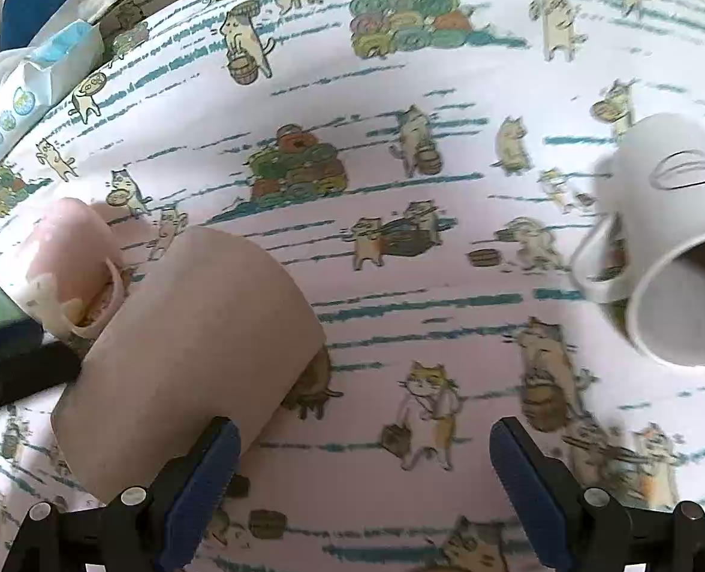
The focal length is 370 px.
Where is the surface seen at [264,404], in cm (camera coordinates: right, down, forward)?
(-3.3, 4.3, 12.7)

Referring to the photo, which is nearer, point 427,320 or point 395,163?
point 427,320

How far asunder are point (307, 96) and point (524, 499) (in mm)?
238

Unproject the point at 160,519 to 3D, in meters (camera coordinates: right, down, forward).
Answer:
(-0.043, 0.049, 0.060)

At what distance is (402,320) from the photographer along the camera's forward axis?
0.167 meters

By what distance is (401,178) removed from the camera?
0.242 metres

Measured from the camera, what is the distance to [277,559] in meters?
0.109

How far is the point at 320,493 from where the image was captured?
0.124 metres

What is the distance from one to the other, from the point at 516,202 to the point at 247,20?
19.9 centimetres

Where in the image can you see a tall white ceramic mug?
[690,251]

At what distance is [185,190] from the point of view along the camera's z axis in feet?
0.877

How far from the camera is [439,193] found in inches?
8.74

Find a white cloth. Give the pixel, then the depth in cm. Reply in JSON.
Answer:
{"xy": [426, 287], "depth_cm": 17.6}

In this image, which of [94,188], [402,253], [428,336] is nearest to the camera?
[428,336]

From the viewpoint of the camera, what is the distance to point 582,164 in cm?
21.2

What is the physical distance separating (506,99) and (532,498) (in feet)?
0.764

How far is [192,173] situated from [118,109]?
0.081 meters

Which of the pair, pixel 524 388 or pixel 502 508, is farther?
pixel 524 388

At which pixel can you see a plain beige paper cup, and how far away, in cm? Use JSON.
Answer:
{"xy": [192, 347], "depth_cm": 10.6}

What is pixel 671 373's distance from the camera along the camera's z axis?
0.113 meters
